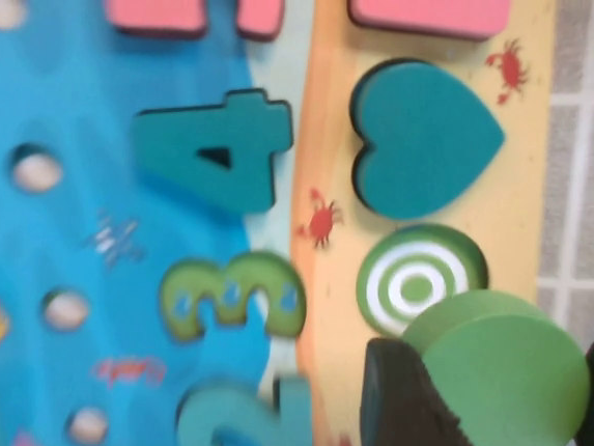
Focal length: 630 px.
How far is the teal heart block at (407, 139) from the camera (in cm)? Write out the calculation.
True size ≈ 3.4 cm
Edges: (355, 192), (463, 84)
Size in pixels = √((463 - 355)² + (192 - 84)²) = 153 px
Depth = focal length · true size / size in pixels = 630 · 3.4 / 153 = 14.0 cm
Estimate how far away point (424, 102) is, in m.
0.142
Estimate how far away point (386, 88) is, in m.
0.141
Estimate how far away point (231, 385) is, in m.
0.173
